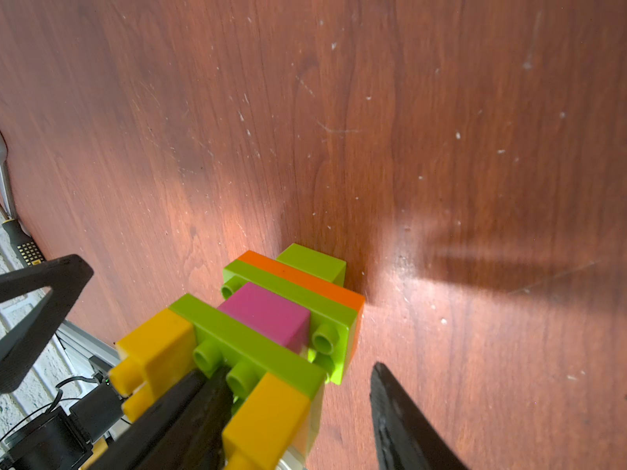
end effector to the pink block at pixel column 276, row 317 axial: 0.010 metres
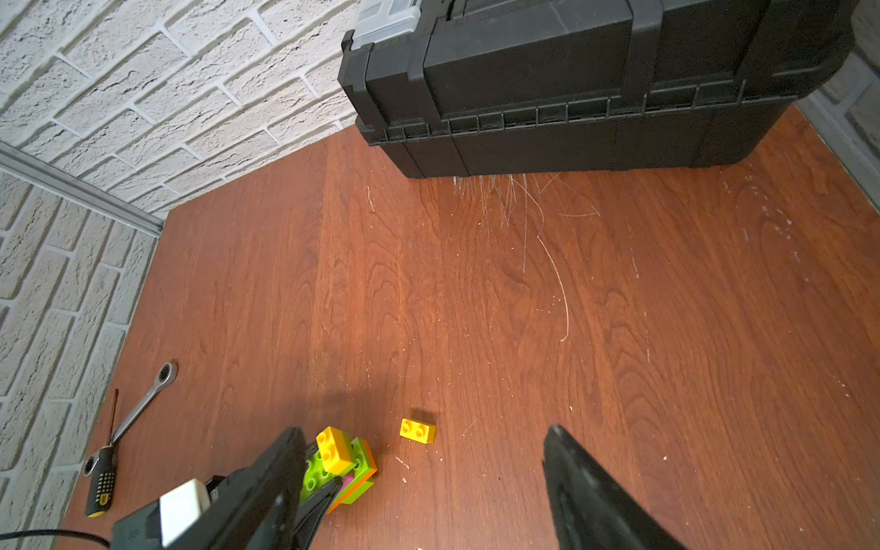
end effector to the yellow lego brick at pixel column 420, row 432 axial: 0.153 metres
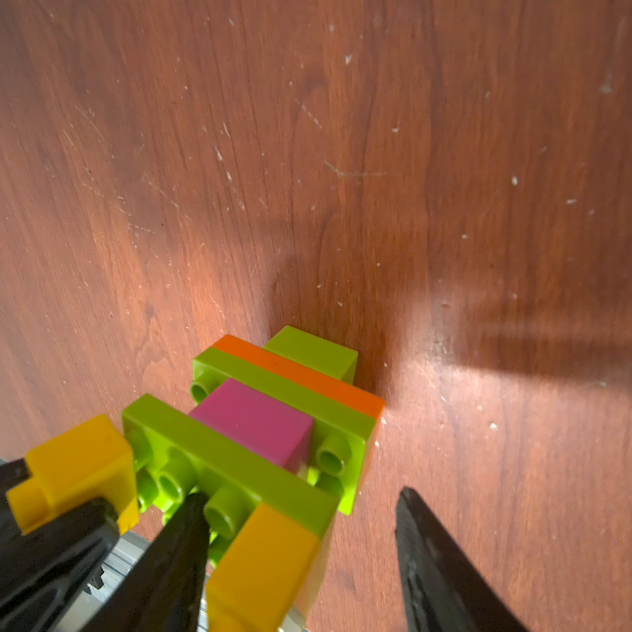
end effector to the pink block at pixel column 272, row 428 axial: 0.010 metres
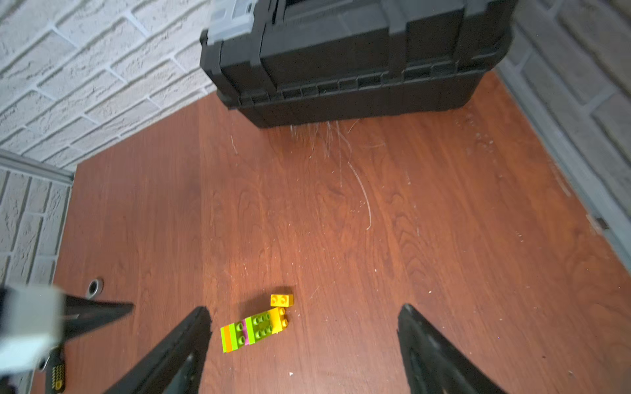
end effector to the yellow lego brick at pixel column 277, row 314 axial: 0.170 metres
